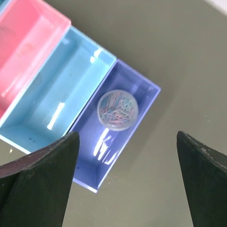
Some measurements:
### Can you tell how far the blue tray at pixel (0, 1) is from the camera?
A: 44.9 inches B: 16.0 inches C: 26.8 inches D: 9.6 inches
D

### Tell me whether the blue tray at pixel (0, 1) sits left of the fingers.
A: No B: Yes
B

